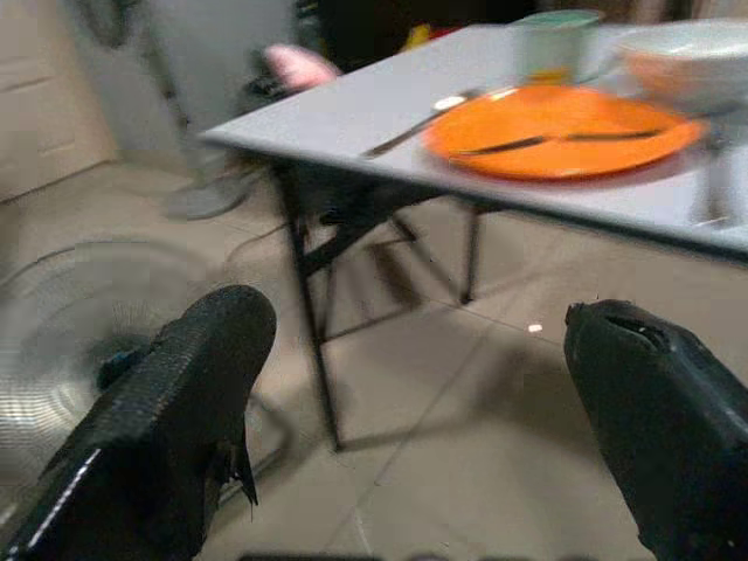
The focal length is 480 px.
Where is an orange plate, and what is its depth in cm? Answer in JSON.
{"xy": [560, 130], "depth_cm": 45.7}
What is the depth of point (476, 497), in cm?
88.3
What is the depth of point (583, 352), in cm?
9.0
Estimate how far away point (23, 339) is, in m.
0.702
